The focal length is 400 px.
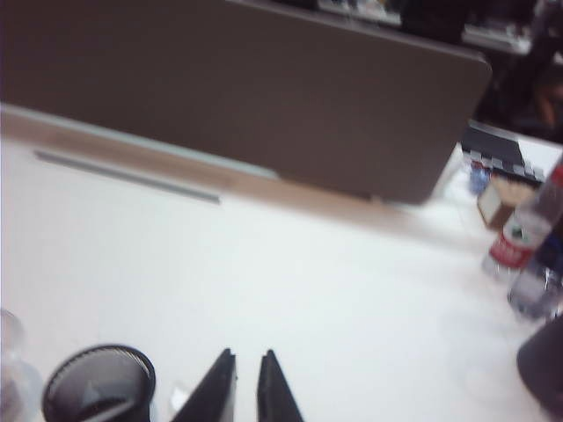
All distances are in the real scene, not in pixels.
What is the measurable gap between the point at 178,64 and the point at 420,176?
0.535m

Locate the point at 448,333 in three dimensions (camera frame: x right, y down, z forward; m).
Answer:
(0.251, 0.193, 0.625)

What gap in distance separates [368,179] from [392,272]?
0.740 feet

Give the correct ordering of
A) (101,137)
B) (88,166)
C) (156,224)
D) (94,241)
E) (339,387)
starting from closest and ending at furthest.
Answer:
(339,387) < (94,241) < (156,224) < (88,166) < (101,137)

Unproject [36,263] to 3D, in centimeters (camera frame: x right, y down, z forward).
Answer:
(-36.1, 7.7, 58.0)

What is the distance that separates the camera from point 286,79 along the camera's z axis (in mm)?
759

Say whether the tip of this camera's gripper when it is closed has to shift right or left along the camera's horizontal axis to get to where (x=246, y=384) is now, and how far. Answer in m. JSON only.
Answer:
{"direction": "left", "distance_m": 0.040}

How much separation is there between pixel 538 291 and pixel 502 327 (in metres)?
0.089

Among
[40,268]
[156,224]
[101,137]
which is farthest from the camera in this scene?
[101,137]

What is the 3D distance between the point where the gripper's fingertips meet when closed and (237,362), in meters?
0.450

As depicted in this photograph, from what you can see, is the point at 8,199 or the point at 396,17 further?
the point at 396,17

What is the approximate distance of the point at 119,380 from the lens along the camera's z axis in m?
0.391

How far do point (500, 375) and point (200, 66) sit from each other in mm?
727

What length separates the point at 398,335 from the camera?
23.77 inches

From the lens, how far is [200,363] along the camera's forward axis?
502mm

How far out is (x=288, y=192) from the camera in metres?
0.867

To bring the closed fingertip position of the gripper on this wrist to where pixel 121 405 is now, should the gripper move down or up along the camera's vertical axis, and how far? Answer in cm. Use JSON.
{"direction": "down", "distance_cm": 14.7}

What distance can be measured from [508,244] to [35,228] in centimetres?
79.3

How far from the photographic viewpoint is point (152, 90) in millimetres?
820

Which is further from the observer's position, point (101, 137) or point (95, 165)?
point (101, 137)

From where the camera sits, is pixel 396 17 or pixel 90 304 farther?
pixel 396 17

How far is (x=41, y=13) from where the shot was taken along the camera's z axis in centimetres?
76.6

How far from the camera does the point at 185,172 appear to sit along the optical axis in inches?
33.61

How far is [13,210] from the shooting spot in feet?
2.170

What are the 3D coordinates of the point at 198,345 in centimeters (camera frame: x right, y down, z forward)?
(-11.5, 17.6, 52.3)

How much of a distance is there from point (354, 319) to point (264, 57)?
0.489 metres

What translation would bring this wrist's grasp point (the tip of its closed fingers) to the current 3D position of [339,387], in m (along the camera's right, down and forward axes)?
(0.076, 0.190, 0.418)
